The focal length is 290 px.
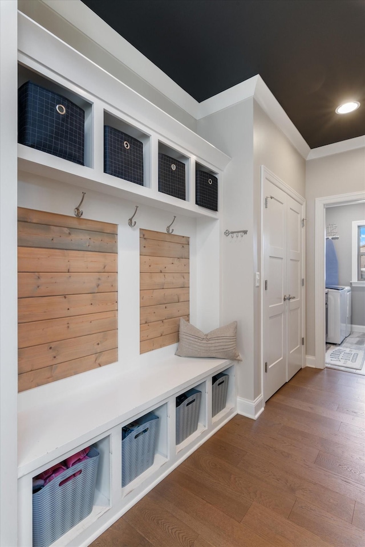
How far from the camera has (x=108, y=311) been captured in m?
1.79

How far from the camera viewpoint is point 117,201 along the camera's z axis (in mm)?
1834

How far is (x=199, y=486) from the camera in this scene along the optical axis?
62.2 inches

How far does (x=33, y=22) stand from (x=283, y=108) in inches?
85.7

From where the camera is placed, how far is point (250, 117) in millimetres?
2273

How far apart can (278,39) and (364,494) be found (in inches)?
108

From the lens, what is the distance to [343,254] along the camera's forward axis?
18.7 feet

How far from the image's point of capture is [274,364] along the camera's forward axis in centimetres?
269

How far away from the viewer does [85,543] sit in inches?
49.0

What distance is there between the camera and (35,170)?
1286mm

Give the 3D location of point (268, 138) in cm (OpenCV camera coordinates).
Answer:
(76, -120, 256)

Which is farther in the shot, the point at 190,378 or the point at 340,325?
the point at 340,325

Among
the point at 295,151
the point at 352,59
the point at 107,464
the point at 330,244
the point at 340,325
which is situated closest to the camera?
the point at 107,464

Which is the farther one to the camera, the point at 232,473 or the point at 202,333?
the point at 202,333

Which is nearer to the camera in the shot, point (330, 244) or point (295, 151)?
point (295, 151)

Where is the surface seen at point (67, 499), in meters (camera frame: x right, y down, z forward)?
(-0.49, 0.95, 1.21)

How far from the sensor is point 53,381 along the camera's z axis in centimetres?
150

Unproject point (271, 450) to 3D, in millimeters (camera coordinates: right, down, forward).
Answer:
(588, 1166, 1901)

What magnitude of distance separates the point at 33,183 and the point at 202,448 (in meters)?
1.89

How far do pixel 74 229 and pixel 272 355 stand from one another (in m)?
2.05

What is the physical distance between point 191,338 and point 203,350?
0.13 m

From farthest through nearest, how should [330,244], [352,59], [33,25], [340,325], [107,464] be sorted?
[330,244], [340,325], [352,59], [107,464], [33,25]

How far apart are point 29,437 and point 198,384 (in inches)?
41.7
